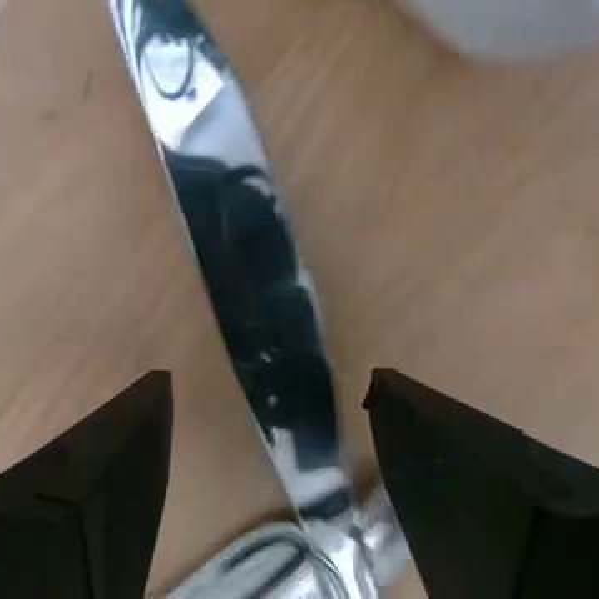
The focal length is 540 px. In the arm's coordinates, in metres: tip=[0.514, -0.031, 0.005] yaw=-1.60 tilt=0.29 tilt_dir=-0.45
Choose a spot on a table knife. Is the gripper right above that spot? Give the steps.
Table knife: pixel (245, 285)
Going straight down, the gripper lands at: (272, 396)
Error right in the image ≈ -0.007 m
Error up in the image ≈ 0.023 m
Image right, in the arm's axes = (cos(yaw), sin(yaw)) = (cos(-1.60), sin(-1.60)) = (-0.029, -1.000)
Image up, in the arm's axes = (-sin(yaw), cos(yaw)) = (1.000, -0.029)
Move = error right · image right + error up · image up = -0.007 · (-0.029, -1.000) + 0.023 · (1.000, -0.029) = (0.023, 0.006) m
Goal = tip + move = (0.514, -0.031) + (0.023, 0.006) = (0.537, -0.025) m
Distance to move = √(0.023² + 0.006²) = 0.024 m
Lined up (within 0.02 m)? 0.024 ≥ 0.02, so no
